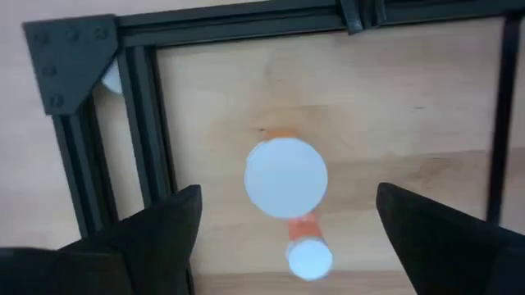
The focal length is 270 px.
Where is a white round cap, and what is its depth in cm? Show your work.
Pixel: (285, 173)
Edge pixels: (244, 178), (326, 178)
Size in pixels = 326 - 244 = 82 px
True size ≈ 4.3 cm
Distance from the camera = focal length × true size / size in pixels = 270 × 4.3 / 82 = 14.2 cm
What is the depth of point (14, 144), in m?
0.206
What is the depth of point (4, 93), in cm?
19.8
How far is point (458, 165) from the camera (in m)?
0.206
